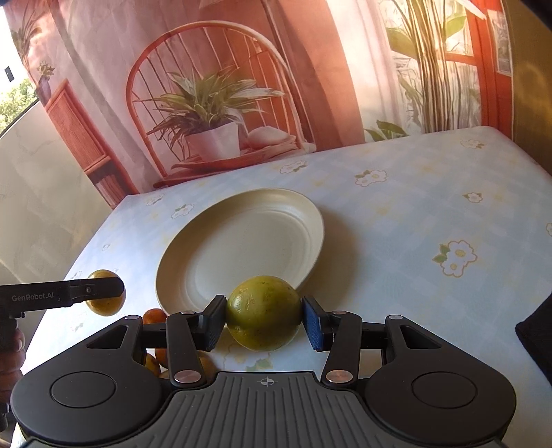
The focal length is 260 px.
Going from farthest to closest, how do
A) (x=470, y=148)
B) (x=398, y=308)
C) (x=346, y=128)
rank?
(x=346, y=128), (x=470, y=148), (x=398, y=308)

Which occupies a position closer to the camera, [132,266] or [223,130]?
[132,266]

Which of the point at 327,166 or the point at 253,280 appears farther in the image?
the point at 327,166

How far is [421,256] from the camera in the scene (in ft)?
0.67

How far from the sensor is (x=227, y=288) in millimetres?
259

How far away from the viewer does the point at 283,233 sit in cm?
28.4

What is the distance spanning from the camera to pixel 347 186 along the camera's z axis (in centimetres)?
31.6

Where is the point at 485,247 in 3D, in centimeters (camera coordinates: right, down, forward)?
(20.8, 0.7, 17.5)

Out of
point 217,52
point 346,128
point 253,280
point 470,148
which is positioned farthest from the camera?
point 346,128

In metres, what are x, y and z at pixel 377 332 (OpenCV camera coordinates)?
(0.040, 0.033, 0.082)

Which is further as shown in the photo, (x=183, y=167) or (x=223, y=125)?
(x=183, y=167)

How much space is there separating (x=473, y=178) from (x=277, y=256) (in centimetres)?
26.9

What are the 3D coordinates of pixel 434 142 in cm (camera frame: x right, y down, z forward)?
(27.0, -15.7, 32.4)

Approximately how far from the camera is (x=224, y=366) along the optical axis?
0.20 metres

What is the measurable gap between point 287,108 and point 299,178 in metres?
0.20

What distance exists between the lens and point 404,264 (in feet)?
0.68

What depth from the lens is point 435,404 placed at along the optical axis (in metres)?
0.04

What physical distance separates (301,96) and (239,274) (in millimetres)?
381

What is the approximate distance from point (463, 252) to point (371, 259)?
92 millimetres

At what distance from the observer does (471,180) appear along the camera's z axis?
0.24 metres

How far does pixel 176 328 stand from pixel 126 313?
0.868 ft

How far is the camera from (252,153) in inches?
21.86

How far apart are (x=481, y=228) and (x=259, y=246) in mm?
243
